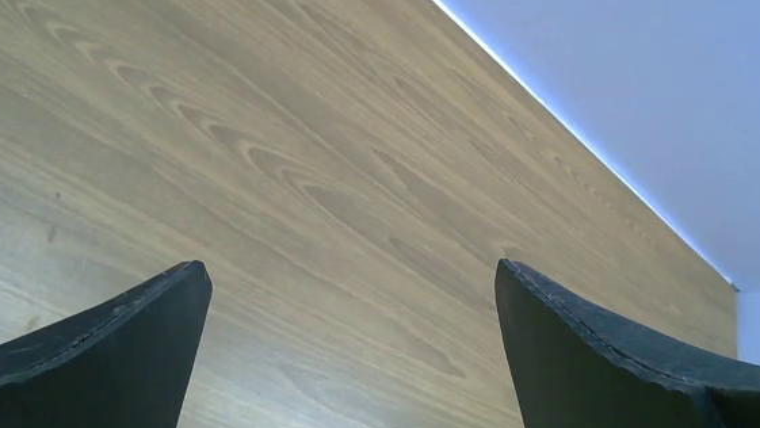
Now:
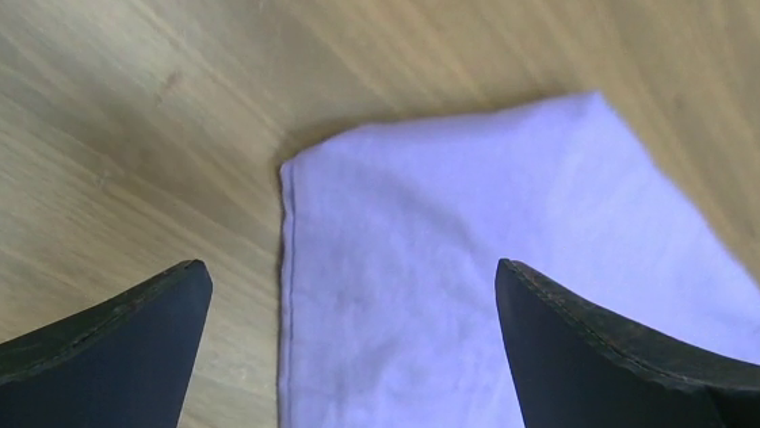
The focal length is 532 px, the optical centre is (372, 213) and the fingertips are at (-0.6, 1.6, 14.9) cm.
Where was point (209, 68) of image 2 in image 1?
[56, 309]
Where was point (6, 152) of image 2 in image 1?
out of view
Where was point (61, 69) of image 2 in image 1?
out of view
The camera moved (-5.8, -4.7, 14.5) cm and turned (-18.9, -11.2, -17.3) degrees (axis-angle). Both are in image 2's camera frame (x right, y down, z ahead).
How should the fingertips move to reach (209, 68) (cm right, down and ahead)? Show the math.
Same point in image 1: (56, 309)
Lens distortion: small, but the point shifts too little to triangulate reliably
Depth by eye ≈ 20.4 cm
Right of the camera = (x - centre x) · depth / focal length = (209 - 372) · 20.4 / 532 = -6.3 cm
Down from the camera = (y - centre y) · depth / focal length = (68 - 213) · 20.4 / 532 = -5.6 cm
From the fingertips = (right, down, depth) - fingertips = (-6.3, -5.6, 20.4) - (-0.6, 1.6, 14.9) = (-5.7, -7.2, 5.5) cm
If I closed now, would that point be between the fingertips? no
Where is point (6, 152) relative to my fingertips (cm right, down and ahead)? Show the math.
Same point in image 1: out of view, so can't triangulate
Depth by eye ≈ 18.2 cm
Right of the camera ≈ -12.7 cm
Down from the camera ≈ -2.1 cm
From the fingertips = (right, down, depth) - fingertips = (-12.7, -2.1, 18.2) - (-0.6, 1.6, 14.9) = (-12.1, -3.7, 3.3) cm
If I closed now, would that point be between the fingertips? no
